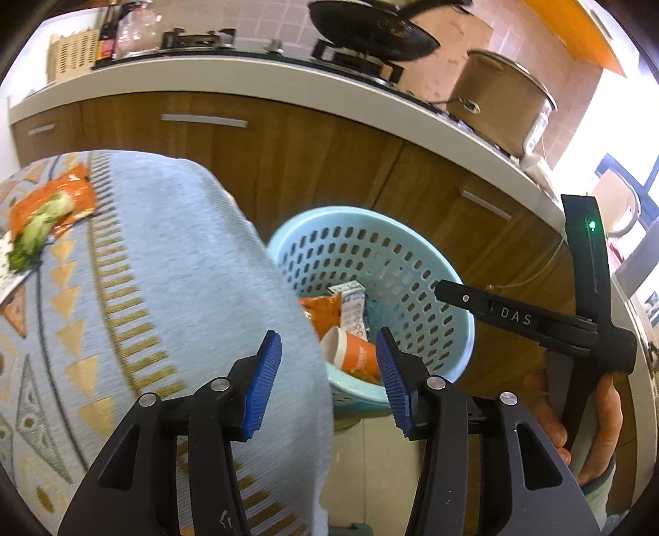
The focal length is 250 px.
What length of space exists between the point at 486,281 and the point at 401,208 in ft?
1.123

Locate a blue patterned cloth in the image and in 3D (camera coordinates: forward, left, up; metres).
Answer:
(144,268), at (0.146, 0.132, 0.003)

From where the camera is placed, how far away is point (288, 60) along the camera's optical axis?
283 mm

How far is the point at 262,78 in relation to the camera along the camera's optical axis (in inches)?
9.76

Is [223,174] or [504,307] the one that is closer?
[504,307]

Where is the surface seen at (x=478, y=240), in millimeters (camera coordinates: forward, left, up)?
(471, -314, 68)

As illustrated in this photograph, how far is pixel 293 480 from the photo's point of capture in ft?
0.337

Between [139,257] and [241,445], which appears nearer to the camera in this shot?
[241,445]

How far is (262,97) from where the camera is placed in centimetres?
27.0

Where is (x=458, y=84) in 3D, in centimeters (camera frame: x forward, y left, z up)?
(45.6, -33.1, 48.5)

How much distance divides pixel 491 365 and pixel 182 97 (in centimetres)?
88.1

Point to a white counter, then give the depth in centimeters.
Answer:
[247, 78], 24.6 centimeters

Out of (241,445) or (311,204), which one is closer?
(241,445)

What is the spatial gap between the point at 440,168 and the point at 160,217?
15.34 inches

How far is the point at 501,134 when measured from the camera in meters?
0.438

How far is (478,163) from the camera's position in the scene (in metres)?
0.329

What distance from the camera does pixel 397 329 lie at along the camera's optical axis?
17.13 inches

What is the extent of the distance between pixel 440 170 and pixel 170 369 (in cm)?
42.7

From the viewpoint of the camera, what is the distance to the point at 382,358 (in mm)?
109
